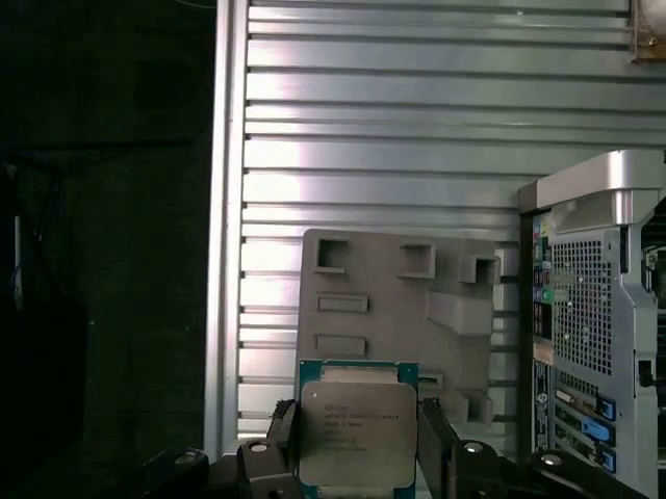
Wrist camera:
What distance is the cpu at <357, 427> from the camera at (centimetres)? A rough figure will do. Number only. 15
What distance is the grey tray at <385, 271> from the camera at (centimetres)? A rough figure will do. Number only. 46
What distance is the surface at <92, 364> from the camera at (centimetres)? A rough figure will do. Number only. 128
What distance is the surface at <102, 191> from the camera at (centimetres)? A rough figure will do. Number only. 129
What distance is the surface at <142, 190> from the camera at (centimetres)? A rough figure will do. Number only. 129
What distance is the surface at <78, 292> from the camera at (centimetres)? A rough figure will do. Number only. 128
